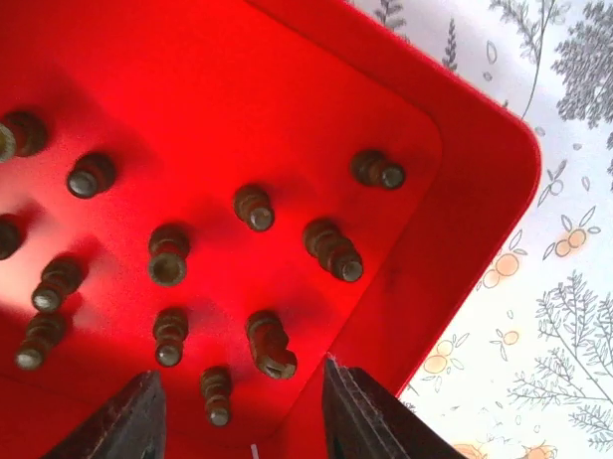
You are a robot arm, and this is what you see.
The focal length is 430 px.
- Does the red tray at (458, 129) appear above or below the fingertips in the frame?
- above
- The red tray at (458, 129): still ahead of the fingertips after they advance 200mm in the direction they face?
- no
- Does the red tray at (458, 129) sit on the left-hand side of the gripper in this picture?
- no
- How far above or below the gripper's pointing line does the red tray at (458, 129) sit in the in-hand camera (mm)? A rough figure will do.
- 41mm up
